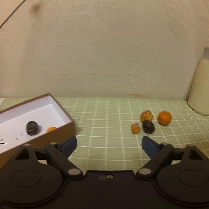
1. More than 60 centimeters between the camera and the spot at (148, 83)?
no
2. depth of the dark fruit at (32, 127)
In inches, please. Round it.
11 inches
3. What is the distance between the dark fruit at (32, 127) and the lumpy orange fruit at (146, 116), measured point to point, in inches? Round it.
12 inches
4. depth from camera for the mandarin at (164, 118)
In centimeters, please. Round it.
31 centimeters
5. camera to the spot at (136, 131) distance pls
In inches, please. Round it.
12 inches
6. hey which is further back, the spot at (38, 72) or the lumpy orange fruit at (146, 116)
the spot at (38, 72)
